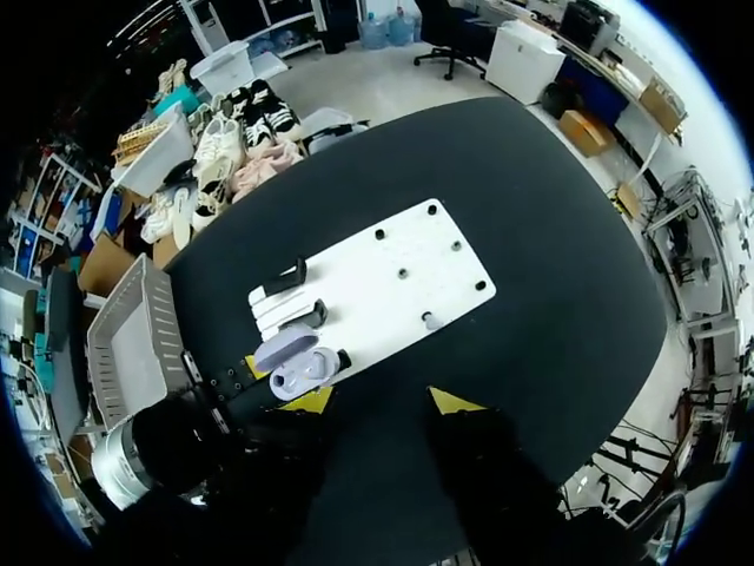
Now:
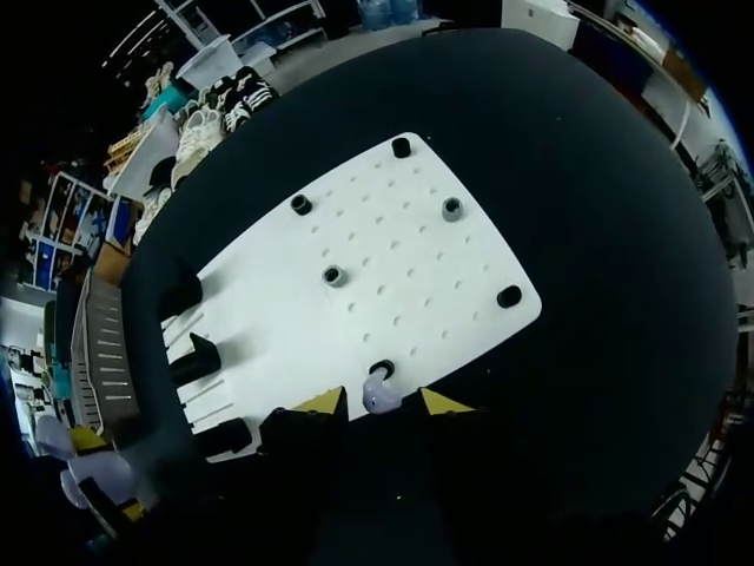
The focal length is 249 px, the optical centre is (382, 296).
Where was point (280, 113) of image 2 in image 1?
[343, 161]
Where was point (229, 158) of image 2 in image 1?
[303, 186]
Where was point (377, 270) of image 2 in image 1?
[421, 272]
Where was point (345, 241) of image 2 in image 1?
[402, 256]
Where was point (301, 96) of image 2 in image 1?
[356, 149]
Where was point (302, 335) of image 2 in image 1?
[382, 302]
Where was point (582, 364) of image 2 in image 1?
[518, 320]
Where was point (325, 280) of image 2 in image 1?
[398, 274]
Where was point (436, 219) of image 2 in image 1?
[448, 250]
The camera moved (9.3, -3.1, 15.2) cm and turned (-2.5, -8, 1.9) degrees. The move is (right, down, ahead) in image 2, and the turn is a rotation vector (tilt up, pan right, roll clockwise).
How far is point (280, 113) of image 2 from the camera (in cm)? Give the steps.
Match in image 1: (343, 161)
Lens distortion: too large to triangulate
Estimated depth ≈ 20.8 cm
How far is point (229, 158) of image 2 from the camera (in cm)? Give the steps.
Match in image 1: (303, 186)
Lens distortion: too large to triangulate
Estimated depth ≈ 21.2 cm
